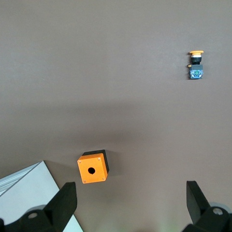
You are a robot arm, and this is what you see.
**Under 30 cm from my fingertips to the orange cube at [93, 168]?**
Nope

